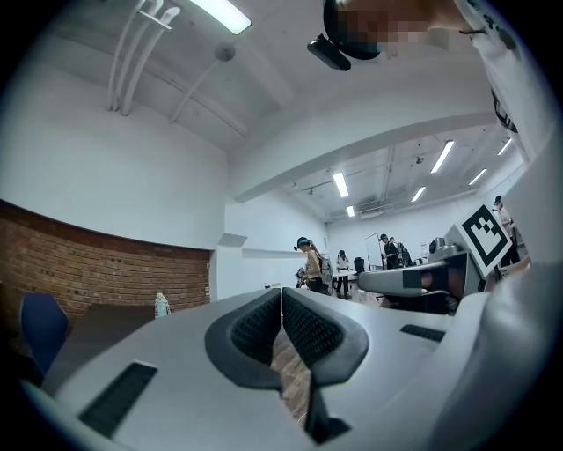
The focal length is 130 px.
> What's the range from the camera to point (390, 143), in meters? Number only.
1.025
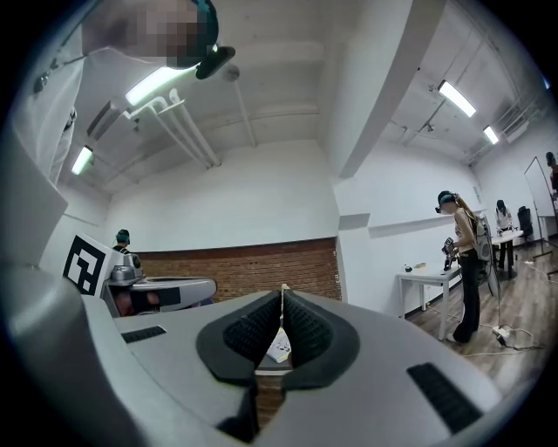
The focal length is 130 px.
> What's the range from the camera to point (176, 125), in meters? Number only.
1.345
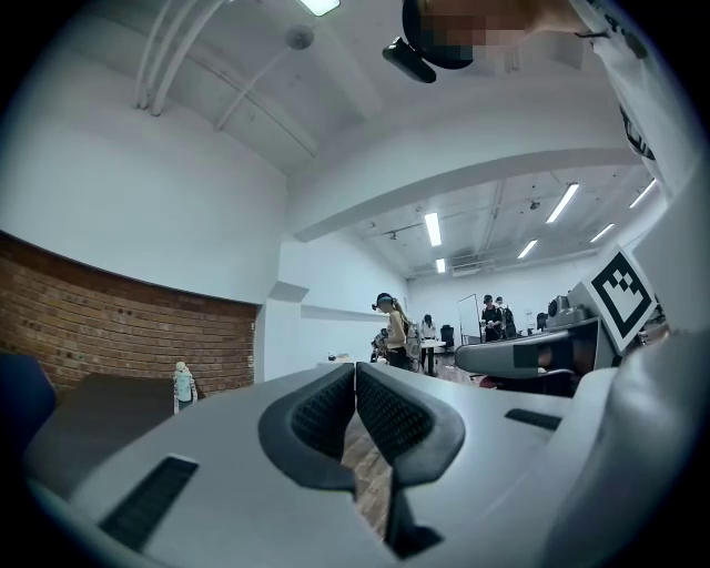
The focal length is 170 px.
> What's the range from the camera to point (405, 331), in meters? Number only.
2.150
